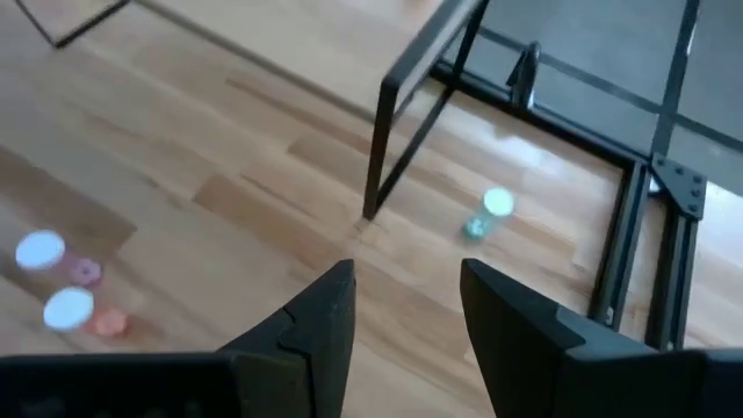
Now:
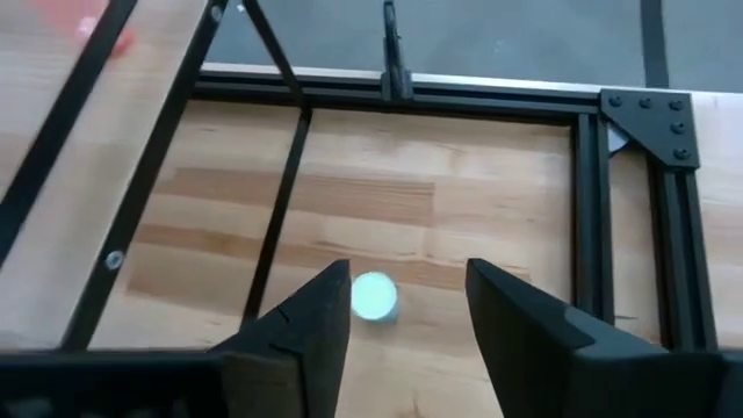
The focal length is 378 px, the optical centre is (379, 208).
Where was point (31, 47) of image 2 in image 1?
out of view
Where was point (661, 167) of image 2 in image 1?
[677, 212]
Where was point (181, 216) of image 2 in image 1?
[342, 119]
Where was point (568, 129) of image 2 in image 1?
[621, 170]
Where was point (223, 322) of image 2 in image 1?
[357, 197]
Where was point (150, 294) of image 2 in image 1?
[306, 159]
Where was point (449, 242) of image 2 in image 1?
[527, 206]
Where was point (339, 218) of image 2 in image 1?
[456, 164]
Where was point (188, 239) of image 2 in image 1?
[343, 136]
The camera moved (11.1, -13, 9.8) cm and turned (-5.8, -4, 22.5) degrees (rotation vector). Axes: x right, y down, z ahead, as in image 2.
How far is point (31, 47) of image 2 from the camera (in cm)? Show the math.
In image 1: out of view, so can't triangulate
Depth by eye ≈ 18.8 cm
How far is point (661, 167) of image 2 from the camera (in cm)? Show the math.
In image 1: (677, 212)
Lens distortion: small
With the camera's turn undone = (677, 212) rotated by (5.8, 4, -22.5) degrees = (697, 44)
Disparity in y = 44 - 167 = -123 px
Pixels from centre = 44 - 208 = -164 px
Depth = (focal length × move down - pixels from centre × move ahead) / disparity = (378 × (-13) - (-164) × 9.8) / (-123) = (-4914 - (-1607.2)) / (-123) = -3306.8 / (-123) = 26.9 cm
